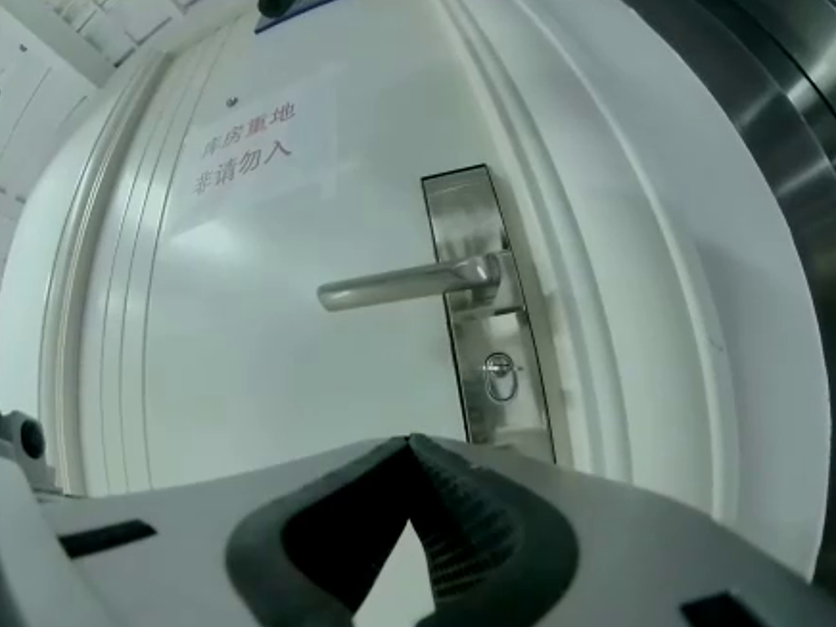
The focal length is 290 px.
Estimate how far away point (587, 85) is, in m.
0.219
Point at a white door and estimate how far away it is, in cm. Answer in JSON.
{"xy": [240, 328], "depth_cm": 29.8}
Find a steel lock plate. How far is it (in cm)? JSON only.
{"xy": [474, 227], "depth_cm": 26.0}
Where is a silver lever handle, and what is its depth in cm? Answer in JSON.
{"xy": [407, 284], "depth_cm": 19.8}
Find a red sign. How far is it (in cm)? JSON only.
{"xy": [248, 140], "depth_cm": 37.4}
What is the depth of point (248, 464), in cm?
25.9
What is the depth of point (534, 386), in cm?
21.5
